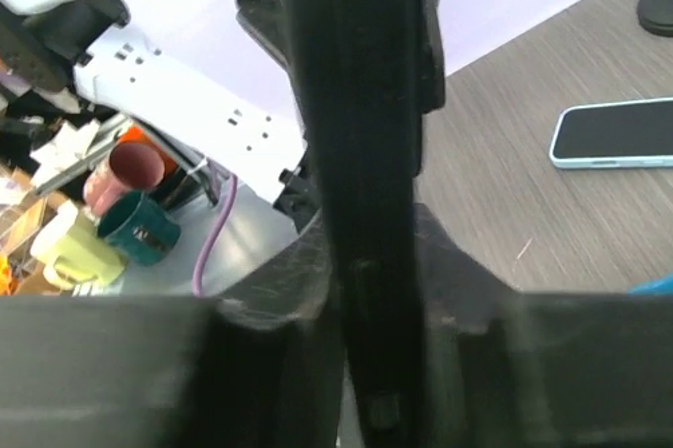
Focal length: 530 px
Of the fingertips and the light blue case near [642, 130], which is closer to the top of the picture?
The light blue case near [642, 130].
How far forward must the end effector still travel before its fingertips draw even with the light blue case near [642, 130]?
236mm.
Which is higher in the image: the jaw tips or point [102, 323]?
The jaw tips.
